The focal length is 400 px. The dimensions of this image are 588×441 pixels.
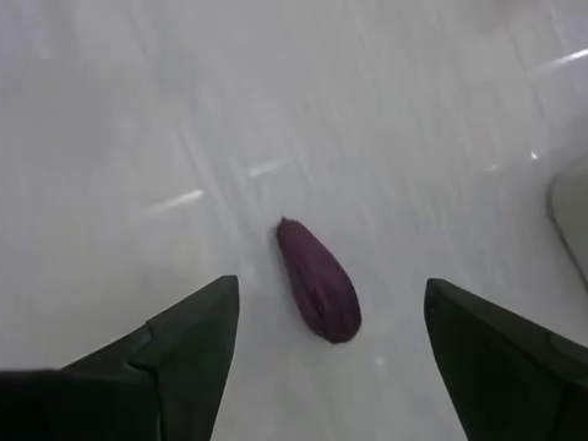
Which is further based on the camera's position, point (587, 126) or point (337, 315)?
point (587, 126)

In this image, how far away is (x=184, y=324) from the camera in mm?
75

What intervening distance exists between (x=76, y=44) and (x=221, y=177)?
0.282 ft

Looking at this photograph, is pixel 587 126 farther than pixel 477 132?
Yes

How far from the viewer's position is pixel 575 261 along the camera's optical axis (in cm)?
25.6

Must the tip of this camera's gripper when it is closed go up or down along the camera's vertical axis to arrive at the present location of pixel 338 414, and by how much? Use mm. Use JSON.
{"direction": "down", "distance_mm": 73}

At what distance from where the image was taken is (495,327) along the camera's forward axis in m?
0.077

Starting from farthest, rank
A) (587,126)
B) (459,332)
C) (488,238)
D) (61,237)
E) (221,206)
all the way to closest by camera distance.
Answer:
1. (587,126)
2. (488,238)
3. (221,206)
4. (61,237)
5. (459,332)

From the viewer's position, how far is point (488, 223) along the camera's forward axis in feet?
0.782

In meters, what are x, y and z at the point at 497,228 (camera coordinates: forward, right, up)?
(0.240, 0.125, -0.005)

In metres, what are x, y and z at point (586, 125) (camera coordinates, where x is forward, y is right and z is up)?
(0.286, 0.214, 0.069)

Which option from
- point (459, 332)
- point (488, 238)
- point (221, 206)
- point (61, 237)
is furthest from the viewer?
point (488, 238)

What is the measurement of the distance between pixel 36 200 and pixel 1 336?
0.176 feet

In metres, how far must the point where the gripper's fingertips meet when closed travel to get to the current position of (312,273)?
0.068

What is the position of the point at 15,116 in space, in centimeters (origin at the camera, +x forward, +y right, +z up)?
(16.6, -11.5, 4.3)

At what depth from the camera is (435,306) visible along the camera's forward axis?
0.100 meters

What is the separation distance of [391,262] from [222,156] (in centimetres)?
10.3

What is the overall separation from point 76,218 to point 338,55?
0.159 metres

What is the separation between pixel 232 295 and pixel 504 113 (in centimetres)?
24.2

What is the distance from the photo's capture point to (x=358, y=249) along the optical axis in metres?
0.207

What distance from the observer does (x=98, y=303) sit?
0.164 meters

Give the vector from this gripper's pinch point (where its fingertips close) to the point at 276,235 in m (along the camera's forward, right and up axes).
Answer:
(0.084, -0.021, 0.012)

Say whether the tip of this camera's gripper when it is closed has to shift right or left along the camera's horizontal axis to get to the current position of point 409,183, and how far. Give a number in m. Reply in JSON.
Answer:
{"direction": "right", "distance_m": 0.053}

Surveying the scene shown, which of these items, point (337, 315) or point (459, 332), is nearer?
point (459, 332)

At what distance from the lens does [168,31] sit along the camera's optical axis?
19.4 cm

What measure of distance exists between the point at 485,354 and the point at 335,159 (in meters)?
0.146

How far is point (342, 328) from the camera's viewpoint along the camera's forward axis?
0.585 feet
